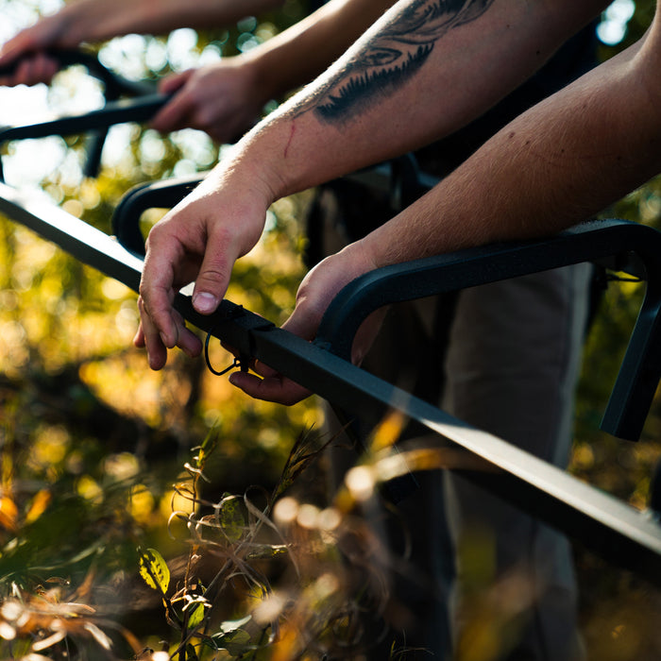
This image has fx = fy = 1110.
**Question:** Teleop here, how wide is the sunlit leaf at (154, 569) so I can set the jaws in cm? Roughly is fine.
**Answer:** approximately 2 centimetres

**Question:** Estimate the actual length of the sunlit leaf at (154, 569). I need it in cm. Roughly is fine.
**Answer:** approximately 3 centimetres

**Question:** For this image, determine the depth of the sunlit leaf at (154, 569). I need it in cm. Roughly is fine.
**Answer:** approximately 83 centimetres

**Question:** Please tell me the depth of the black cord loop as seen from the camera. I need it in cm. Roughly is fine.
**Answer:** approximately 91 centimetres

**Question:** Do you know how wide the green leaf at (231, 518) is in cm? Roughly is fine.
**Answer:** approximately 2 centimetres

